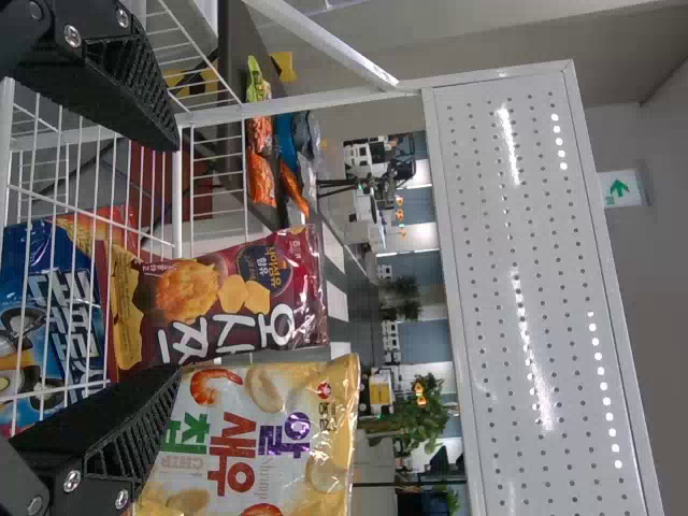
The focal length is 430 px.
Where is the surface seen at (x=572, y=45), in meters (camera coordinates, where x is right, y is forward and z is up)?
(1.027, 1.928, 0.968)

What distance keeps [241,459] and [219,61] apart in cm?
130.8

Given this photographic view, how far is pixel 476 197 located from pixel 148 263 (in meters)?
0.374

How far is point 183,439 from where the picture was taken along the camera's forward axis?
0.434 m

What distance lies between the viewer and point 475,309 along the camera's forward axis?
482 mm

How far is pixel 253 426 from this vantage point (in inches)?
17.15

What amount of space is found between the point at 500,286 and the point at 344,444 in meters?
0.245

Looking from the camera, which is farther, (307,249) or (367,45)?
(367,45)

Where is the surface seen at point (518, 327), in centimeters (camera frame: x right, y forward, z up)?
(18.9, 47.1, -8.0)

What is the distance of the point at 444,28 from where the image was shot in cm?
185.5

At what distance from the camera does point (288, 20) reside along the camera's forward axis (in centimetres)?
41.7

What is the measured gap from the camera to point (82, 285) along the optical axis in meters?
0.432

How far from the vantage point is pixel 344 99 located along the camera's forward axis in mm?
560

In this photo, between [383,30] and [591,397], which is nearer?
[591,397]

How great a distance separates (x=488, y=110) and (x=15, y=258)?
0.545 meters

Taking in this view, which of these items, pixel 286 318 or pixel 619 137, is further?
pixel 619 137

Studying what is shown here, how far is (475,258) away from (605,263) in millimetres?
142

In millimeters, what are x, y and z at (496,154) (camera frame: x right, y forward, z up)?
(179, 513, 123)

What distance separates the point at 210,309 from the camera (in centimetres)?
45.1

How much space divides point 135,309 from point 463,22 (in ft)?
6.294

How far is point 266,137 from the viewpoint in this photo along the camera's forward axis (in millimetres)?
1495
